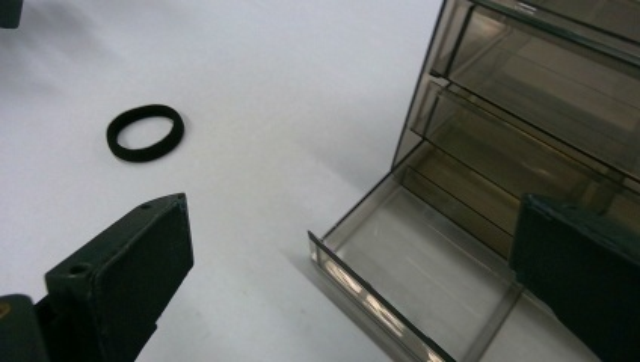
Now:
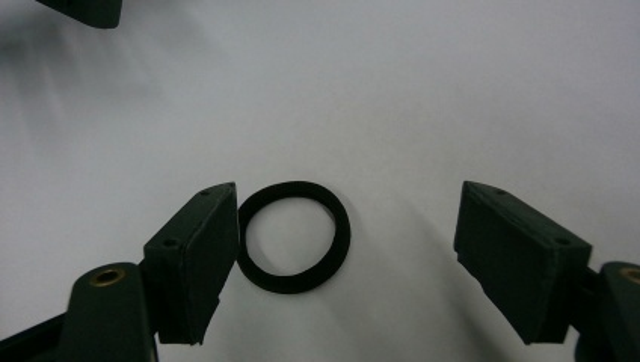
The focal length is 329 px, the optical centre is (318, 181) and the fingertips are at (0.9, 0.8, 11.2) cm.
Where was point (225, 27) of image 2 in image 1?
[107, 25]
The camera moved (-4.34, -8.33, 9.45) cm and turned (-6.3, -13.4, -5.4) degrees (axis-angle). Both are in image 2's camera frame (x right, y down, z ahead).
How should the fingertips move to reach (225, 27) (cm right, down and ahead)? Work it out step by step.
In image 1: (107, 25)
Lens distortion: too large to triangulate
Depth by eye ≈ 20.4 cm
Right of the camera = (x - centre x) · depth / focal length = (225 - 318) · 20.4 / 329 = -5.8 cm
Down from the camera = (y - centre y) · depth / focal length = (27 - 181) · 20.4 / 329 = -9.5 cm
Offset = (right, down, depth) - fingertips = (-5.8, -9.5, 20.4) - (0.9, 0.8, 11.2) = (-6.7, -10.3, 9.2) cm
Between the fingers? no
